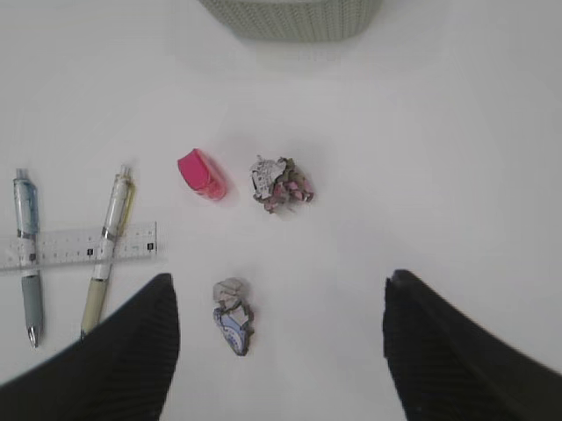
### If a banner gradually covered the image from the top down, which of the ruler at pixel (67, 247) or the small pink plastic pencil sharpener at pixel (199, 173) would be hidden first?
The small pink plastic pencil sharpener

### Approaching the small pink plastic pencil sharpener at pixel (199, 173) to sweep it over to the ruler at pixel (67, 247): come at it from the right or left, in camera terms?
Right

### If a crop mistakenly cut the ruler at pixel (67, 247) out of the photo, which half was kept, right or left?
Right

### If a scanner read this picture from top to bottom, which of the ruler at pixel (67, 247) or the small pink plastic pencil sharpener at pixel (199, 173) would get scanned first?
The small pink plastic pencil sharpener

